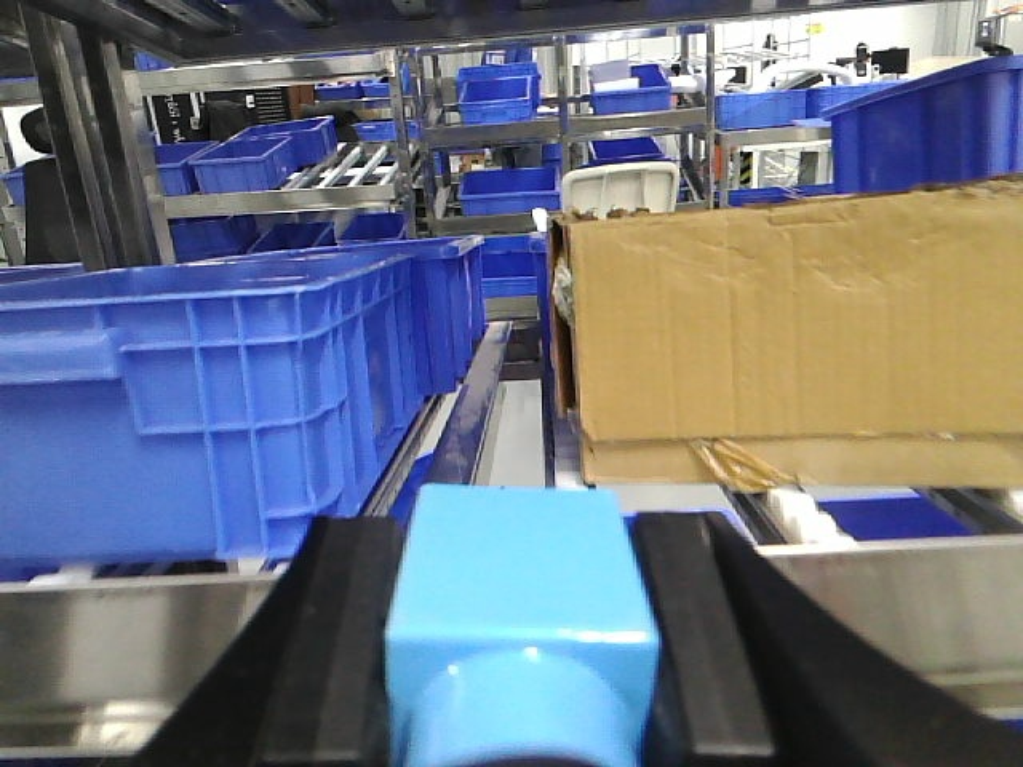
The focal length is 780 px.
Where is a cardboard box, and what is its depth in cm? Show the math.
Pixel: (784, 337)
Endpoints: (786, 205), (787, 481)
Size in pixels = sqrt((787 - 786)^2 + (481 - 205)^2) = 276 px
True size: about 18.3 cm
Depth = focal length * true size / size in pixels = 780 * 18.3 / 276 = 51.7 cm
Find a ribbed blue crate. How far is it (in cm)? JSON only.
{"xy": [242, 384], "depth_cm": 43.7}
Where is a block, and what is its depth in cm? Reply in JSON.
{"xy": [521, 630], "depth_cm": 8.6}
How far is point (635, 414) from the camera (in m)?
0.535
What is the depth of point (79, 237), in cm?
105.4
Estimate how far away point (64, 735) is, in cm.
41.0
